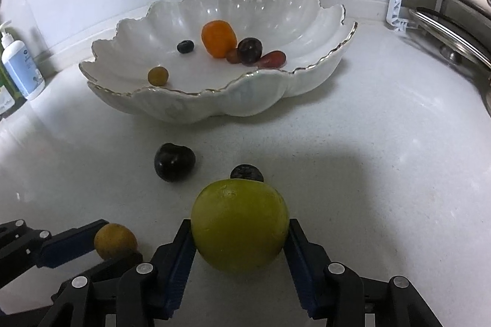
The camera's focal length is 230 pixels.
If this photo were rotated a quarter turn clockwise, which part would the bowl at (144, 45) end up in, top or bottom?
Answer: Top.
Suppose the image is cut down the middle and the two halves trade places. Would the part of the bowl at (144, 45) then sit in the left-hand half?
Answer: No.
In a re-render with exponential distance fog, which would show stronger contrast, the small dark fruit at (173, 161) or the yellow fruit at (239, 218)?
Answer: The yellow fruit.
